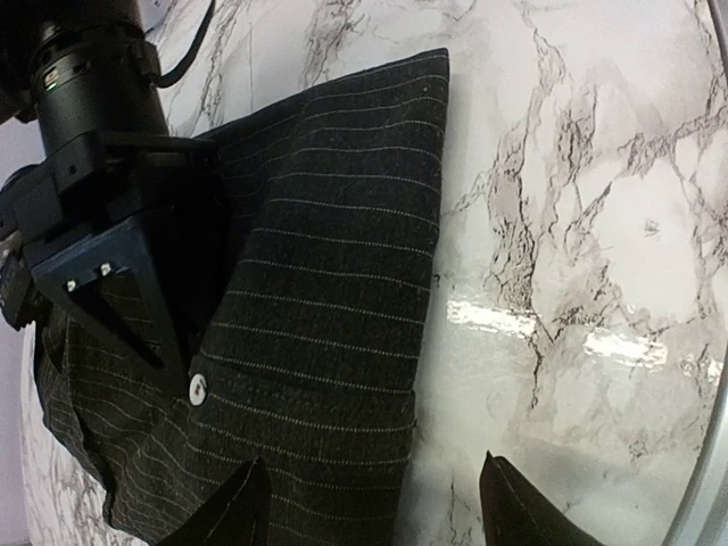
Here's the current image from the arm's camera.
In the plane normal to the approach direction, the tool must move to align with the white button by 0.061 meters left and 0.003 meters up.
Moving straight along its axis, the tool tip reaches the level of the white button after 0.033 meters.
